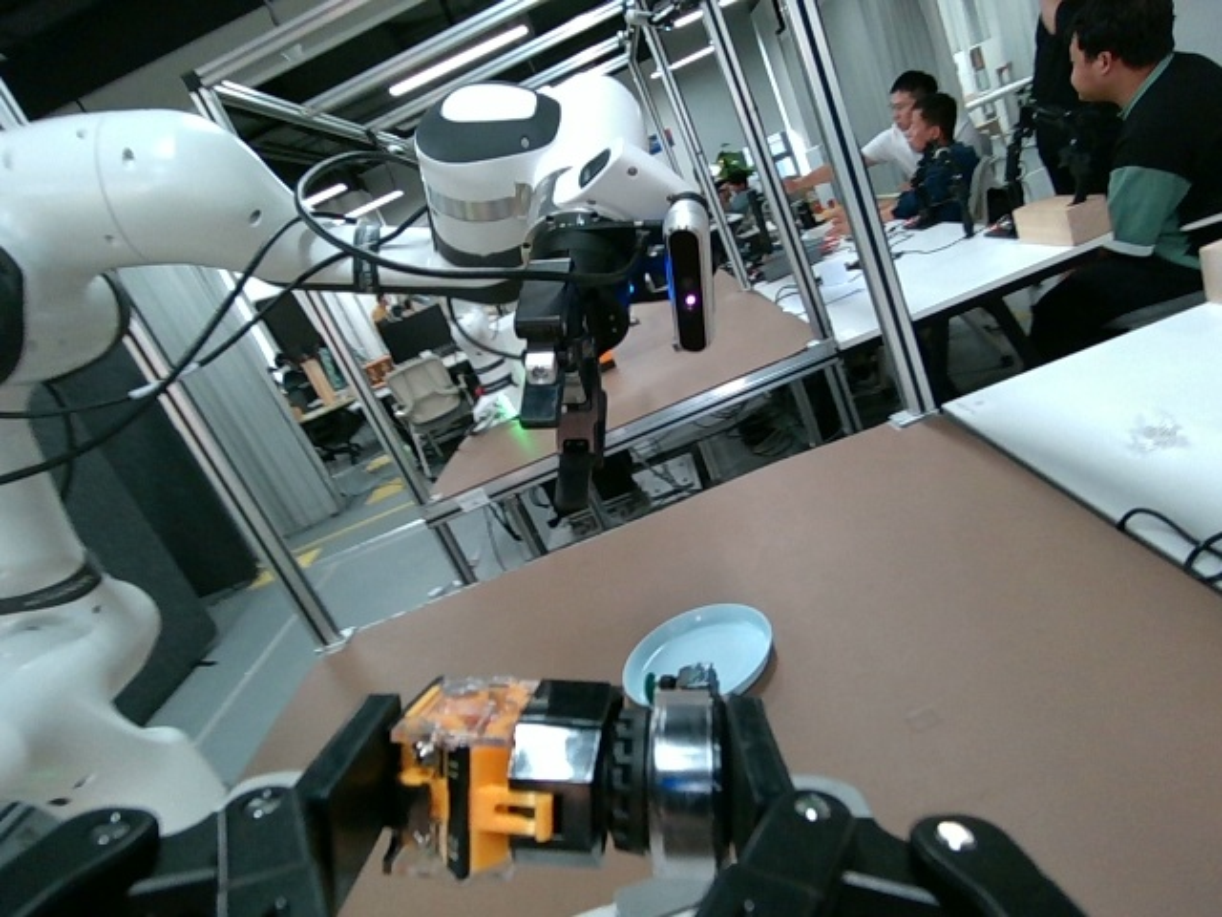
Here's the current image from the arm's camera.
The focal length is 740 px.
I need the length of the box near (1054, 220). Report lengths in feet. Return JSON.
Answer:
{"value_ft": 0.7}
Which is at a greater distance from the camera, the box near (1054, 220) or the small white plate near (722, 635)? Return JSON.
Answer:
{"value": "box"}
